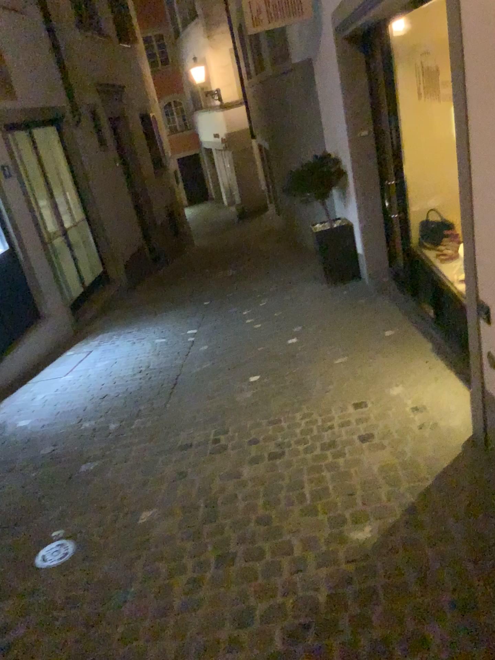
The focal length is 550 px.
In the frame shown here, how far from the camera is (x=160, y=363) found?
5.00m

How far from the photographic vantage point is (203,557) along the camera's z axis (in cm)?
230

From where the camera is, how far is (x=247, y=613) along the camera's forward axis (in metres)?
1.95

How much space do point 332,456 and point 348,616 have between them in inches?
41.2

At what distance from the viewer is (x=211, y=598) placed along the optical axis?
2.07 metres

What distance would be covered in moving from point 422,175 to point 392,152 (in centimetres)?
33

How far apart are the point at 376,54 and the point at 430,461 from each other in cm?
334

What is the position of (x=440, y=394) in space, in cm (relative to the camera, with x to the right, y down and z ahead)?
(115, 42, 325)

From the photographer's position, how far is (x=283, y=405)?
3592mm

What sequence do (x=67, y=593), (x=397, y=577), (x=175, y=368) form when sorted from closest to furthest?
(x=397, y=577) → (x=67, y=593) → (x=175, y=368)

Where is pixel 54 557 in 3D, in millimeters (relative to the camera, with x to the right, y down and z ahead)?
(-878, 1070, 2506)

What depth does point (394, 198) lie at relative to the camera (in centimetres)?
481

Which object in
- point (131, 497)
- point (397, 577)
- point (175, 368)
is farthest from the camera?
point (175, 368)

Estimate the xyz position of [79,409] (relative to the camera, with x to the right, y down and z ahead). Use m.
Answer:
(-1.29, 0.68, 4.25)

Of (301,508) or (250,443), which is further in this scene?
(250,443)

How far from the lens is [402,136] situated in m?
4.56

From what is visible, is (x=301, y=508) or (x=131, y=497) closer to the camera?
(x=301, y=508)

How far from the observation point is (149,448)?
340 cm

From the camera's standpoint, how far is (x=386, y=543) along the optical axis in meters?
2.12

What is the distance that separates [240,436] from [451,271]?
6.16 ft

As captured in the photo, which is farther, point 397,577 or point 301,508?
point 301,508

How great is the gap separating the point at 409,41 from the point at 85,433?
3809 mm

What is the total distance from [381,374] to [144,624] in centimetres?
227
